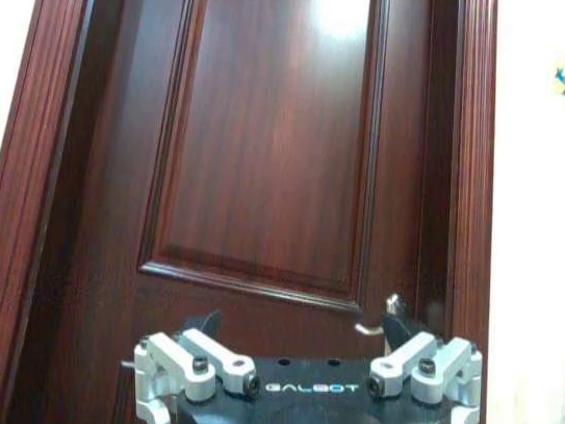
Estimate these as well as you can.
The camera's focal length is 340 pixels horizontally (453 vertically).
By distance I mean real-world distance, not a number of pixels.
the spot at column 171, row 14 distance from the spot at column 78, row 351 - 515 millimetres
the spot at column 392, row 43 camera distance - 788 millimetres
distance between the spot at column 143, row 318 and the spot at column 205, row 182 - 220 millimetres
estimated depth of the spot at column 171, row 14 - 699 millimetres
